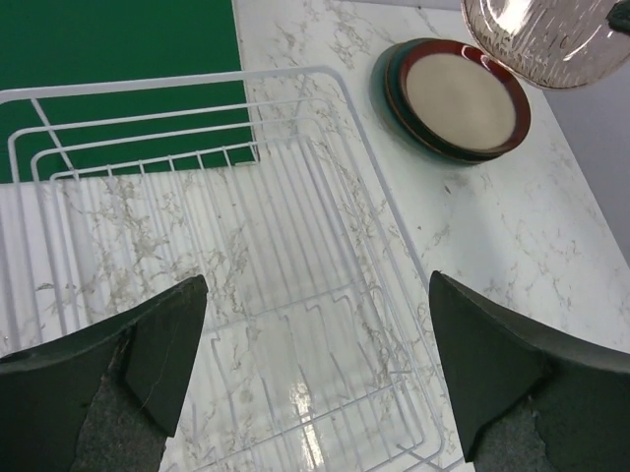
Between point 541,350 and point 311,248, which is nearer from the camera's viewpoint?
point 541,350

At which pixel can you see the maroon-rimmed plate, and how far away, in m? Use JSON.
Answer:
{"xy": [459, 93], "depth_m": 0.553}

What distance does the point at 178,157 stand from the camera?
0.428 meters

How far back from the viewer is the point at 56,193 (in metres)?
0.384

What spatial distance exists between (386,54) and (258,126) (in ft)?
0.784

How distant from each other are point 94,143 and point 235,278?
190 mm

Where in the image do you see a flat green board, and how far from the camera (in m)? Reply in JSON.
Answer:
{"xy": [118, 39], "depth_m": 0.416}

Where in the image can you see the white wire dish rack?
[295,295]

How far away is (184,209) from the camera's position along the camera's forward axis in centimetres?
41.5

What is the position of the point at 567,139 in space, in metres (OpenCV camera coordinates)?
(0.426, -0.170, 0.658)

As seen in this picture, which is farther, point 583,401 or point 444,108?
point 444,108

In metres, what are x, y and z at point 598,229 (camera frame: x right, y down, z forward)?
(0.430, -0.012, 0.591)

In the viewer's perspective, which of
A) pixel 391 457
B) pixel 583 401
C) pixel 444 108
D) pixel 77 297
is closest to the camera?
pixel 583 401

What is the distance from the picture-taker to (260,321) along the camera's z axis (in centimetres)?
39.8

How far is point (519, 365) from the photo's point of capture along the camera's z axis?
7.8 centimetres

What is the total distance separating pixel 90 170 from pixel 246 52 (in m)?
0.259

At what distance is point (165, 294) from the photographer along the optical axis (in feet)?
0.401

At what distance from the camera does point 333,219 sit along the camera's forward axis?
464 mm

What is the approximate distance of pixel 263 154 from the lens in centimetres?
46.8

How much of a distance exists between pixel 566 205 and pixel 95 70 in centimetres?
65.9
